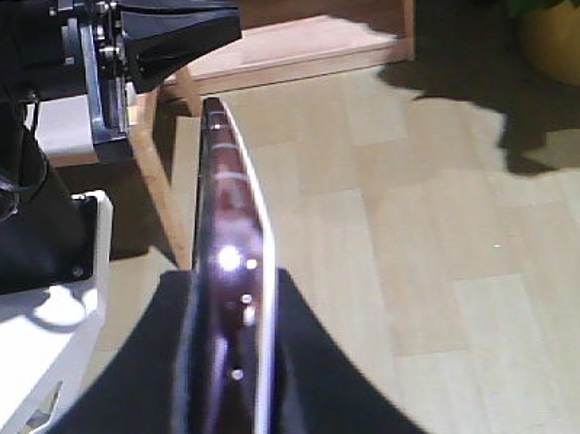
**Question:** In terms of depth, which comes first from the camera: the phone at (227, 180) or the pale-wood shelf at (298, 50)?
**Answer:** Going with the phone.

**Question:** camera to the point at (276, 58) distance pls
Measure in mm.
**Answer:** It's 1751 mm away.

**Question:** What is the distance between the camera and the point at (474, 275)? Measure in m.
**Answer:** The camera is 1.408 m from the point at (474, 275).

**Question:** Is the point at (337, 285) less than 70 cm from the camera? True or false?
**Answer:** False

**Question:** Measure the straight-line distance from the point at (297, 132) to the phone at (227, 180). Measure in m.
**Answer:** 1.561 m

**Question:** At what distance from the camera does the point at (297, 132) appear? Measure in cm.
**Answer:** Maybe 167.8 cm.

